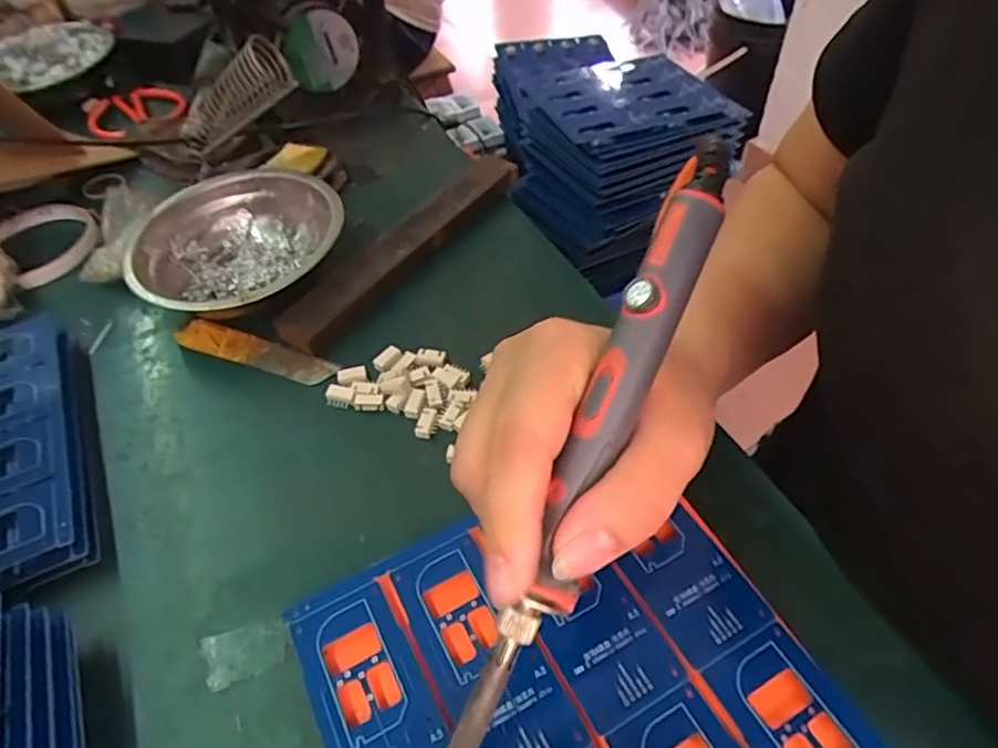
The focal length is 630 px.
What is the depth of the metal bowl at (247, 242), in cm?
38.5
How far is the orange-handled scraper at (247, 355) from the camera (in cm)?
36.3
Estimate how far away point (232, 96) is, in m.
0.410
